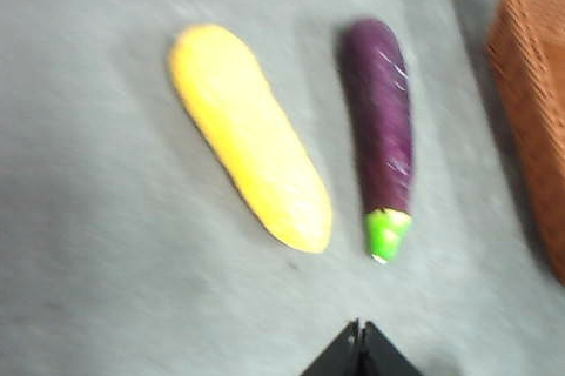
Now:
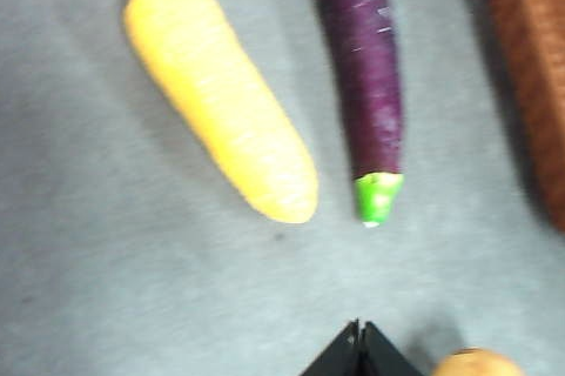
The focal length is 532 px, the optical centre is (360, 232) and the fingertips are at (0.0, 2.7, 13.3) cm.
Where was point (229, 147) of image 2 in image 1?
[254, 176]
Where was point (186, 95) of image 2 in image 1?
[218, 130]
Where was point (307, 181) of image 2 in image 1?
[323, 213]
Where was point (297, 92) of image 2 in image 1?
[317, 139]
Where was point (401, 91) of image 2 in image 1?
[412, 143]
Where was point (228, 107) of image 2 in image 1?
[257, 141]
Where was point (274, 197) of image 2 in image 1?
[292, 224]
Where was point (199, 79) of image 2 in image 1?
[231, 117]
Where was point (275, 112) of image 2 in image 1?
[298, 150]
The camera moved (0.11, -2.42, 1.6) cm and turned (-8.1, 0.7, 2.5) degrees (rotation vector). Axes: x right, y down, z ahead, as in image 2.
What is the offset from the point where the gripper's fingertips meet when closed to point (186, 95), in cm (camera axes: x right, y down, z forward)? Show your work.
In image 1: (218, 130)
Lens distortion: small
Corrected for the turn = (218, 130) rotated by (8.1, -0.7, -2.5) degrees = (199, 56)
Shift in y = 56 - 95 = -39 px
Pixels from centre = 56 - 232 = -176 px
Depth = (focal length * move down - pixels from centre * move ahead) / shift = (532 * (-2.42) - (-176) * 1.6) / (-39) = (-1287.44 - (-281.6)) / (-39) = -1005.84 / (-39) = 25.8 cm
Right of the camera = (x - centre x) * depth / focal length = (186 - 360) * 25.8 / 532 = -8.4 cm
Down from the camera = (y - centre y) * depth / focal length = (95 - 232) * 25.8 / 532 = -6.6 cm
Offset = (right, down, depth) - fingertips = (-8.4, -6.6, 25.8) - (0.0, 2.7, 13.3) = (-8.4, -9.3, 12.5) cm
Would closing now pinch that exact spot? no
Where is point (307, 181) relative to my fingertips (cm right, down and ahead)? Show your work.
In image 1: (323, 213)
Lens distortion: small
Corrected for the turn = (323, 213) rotated by (8.1, -0.7, -2.5) degrees = (313, 139)
Shift in y = 139 - 181 = -42 px
Pixels from centre = 139 - 232 = -93 px
Depth = (focal length * move down - pixels from centre * move ahead) / shift = (532 * (-2.42) - (-93) * 1.6) / (-42) = (-1287.44 - (-148.8)) / (-42) = -1138.64 / (-42) = 27.1 cm
Right of the camera = (x - centre x) * depth / focal length = (307 - 360) * 27.1 / 532 = -2.7 cm
Down from the camera = (y - centre y) * depth / focal length = (181 - 232) * 27.1 / 532 = -2.6 cm
Offset = (right, down, depth) - fingertips = (-2.7, -2.6, 27.1) - (0.0, 2.7, 13.3) = (-2.7, -5.3, 13.8) cm
Would closing now pinch that exact spot? no
